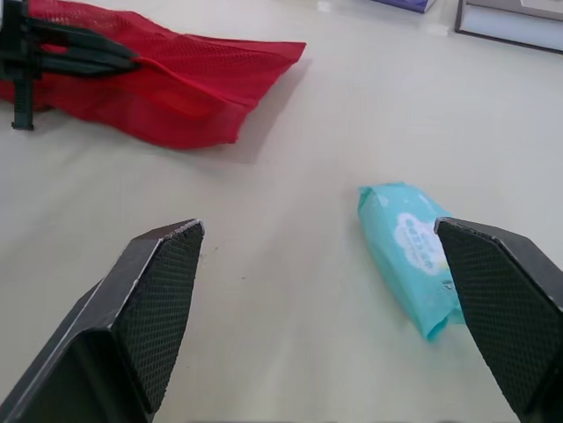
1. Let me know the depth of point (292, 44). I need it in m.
0.340 meters
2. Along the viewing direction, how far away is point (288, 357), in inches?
6.2 inches
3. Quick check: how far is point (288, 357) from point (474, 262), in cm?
10.2 centimeters
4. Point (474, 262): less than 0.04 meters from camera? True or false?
false
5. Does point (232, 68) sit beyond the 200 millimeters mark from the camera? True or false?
true
